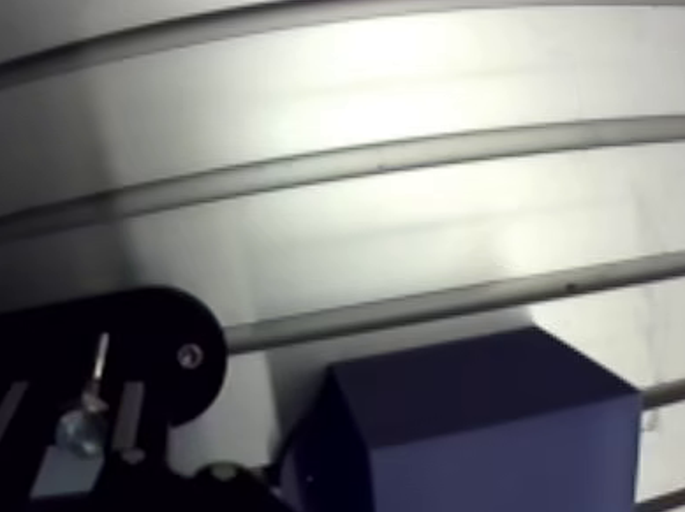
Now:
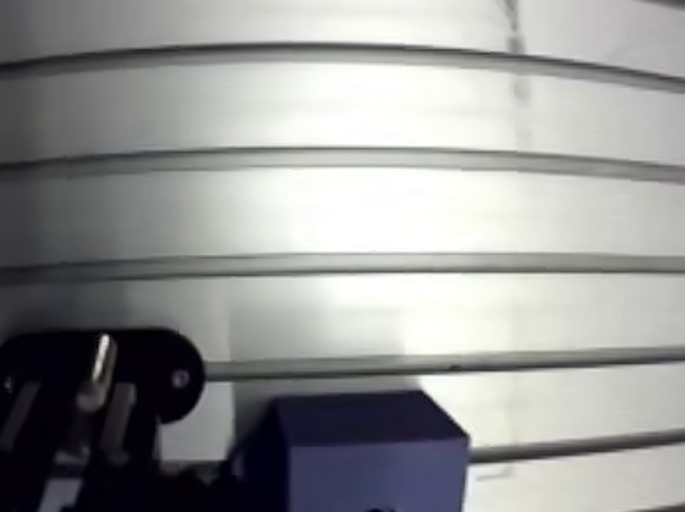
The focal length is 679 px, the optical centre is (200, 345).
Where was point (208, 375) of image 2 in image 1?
[230, 346]
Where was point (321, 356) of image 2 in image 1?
[385, 296]
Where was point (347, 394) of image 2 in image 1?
[433, 346]
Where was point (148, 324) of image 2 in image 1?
[134, 284]
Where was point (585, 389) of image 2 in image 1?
out of view
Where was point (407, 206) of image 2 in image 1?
[476, 64]
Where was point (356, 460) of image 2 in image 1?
[474, 450]
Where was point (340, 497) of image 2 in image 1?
[454, 510]
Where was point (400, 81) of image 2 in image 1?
out of view
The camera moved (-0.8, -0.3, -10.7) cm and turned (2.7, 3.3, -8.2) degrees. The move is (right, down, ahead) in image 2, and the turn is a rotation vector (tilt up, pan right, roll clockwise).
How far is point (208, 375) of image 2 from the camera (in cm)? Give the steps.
Match in image 1: (230, 346)
Lens distortion: small
Corrected for the turn = (230, 346) rotated by (-2.7, -3.3, 8.2) degrees = (188, 379)
Disparity in x = 188 − 208 = -20 px
Pixels from centre = 188 − 200 = -12 px
Depth = (focal length × move right − pixels from centre × move ahead) / disparity = (679 × (-0.8) − (-12) × (-10.7)) / (-20) = (-543.2 − 128.4) / (-20) = -671.6 / (-20) = 33.6 cm
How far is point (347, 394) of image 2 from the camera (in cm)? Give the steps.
Match in image 1: (433, 346)
Lens distortion: too large to triangulate
Estimated depth ≈ 33.0 cm
